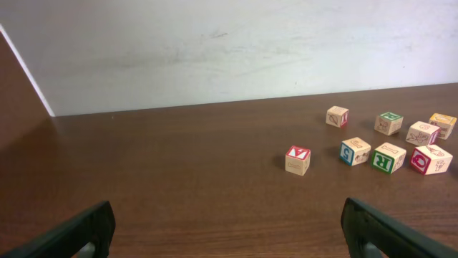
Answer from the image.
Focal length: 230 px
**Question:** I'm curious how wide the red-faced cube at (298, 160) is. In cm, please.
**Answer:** ~3.8 centimetres

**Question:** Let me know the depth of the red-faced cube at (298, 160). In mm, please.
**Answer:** ~345 millimetres

